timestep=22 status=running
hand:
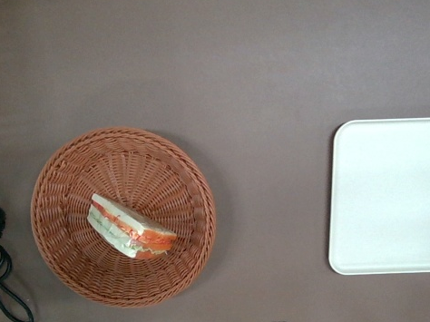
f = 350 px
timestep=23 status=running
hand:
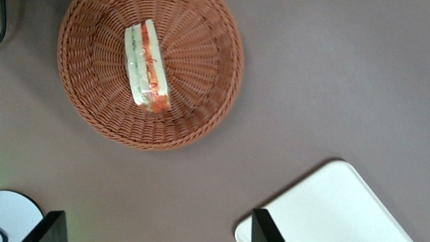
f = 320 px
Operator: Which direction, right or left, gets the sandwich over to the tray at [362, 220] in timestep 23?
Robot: right
